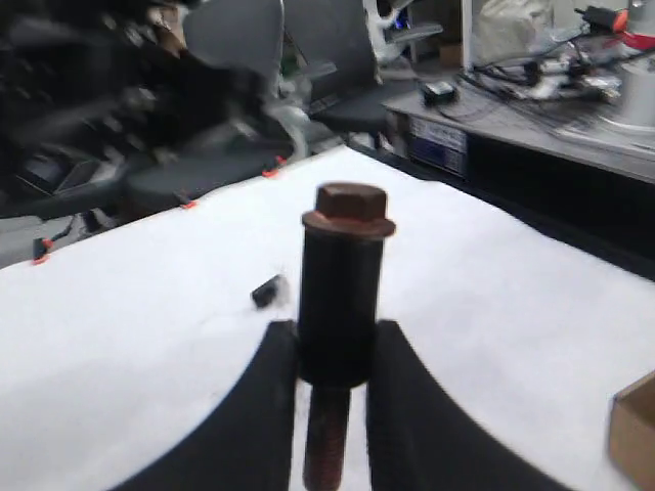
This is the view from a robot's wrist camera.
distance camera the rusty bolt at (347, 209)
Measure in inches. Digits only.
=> 4
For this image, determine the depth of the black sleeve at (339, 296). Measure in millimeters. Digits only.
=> 104
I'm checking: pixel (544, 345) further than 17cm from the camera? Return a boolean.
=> True
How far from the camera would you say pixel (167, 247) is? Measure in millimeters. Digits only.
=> 618
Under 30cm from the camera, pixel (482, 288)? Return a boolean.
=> False
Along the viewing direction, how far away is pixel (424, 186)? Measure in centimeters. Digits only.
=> 65
